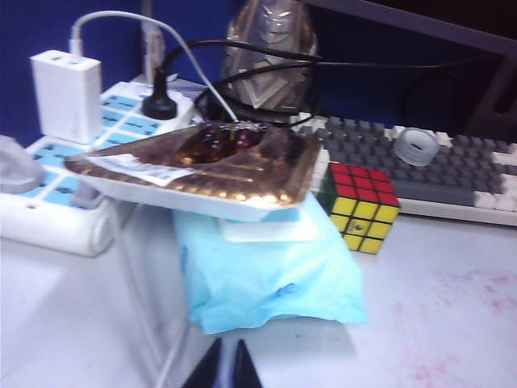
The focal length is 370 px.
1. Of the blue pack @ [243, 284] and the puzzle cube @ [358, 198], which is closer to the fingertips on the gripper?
blue pack
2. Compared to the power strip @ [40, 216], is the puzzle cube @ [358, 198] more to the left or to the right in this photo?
right
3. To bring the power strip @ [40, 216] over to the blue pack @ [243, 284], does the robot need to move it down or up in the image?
down
